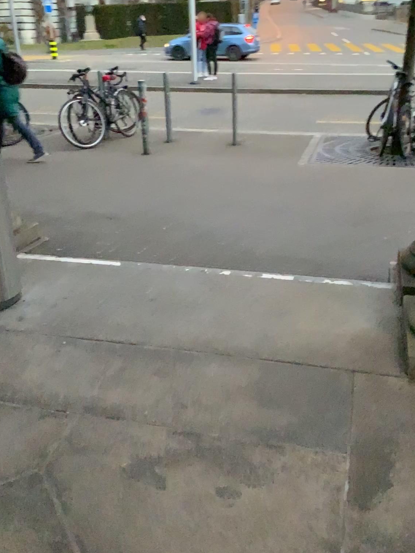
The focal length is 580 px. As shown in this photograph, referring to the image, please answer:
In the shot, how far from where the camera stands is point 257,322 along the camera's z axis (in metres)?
2.88

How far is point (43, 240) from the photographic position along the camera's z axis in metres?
4.35

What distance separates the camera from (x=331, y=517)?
1749 mm

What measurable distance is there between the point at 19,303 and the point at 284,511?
191cm

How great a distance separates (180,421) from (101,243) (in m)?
2.41

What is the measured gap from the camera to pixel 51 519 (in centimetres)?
177

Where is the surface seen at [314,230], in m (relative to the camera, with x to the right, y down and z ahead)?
(0.85, -0.37, 4.59)

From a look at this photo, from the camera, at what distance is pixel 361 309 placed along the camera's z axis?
296cm

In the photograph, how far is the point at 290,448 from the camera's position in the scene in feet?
6.65

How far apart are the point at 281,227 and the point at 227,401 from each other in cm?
260

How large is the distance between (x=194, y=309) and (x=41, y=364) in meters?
0.83

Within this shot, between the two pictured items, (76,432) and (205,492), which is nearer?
(205,492)

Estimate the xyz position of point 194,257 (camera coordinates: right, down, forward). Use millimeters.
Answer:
(-93, -136, 4099)

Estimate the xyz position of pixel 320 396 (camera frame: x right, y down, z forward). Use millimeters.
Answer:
(441, 470, 2292)

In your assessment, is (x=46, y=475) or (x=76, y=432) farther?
(x=76, y=432)

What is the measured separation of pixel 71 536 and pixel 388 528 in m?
0.91

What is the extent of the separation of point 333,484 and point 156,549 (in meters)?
0.59

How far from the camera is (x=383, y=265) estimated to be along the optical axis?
3.87 m

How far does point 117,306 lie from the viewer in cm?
308

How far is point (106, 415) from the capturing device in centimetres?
222
